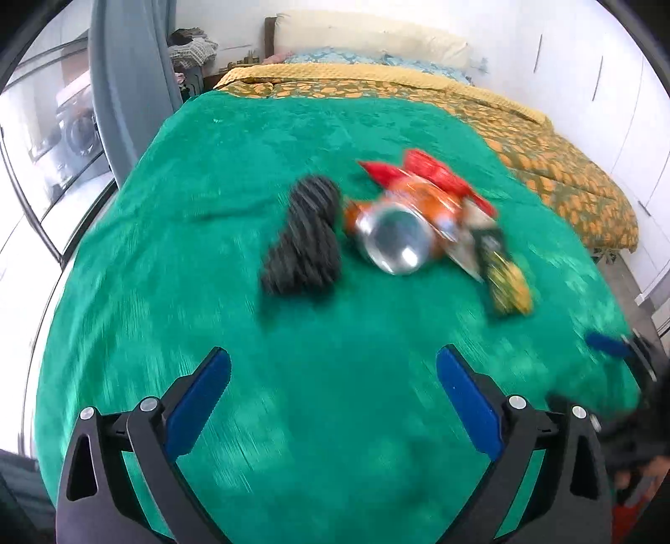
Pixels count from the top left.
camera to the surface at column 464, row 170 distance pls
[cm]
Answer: 33 cm
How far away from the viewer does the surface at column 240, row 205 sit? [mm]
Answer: 235 mm
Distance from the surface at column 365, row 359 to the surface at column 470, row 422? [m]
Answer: 0.08 m
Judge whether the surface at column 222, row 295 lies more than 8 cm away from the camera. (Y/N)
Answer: Y
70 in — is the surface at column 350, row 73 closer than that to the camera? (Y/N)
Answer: Y
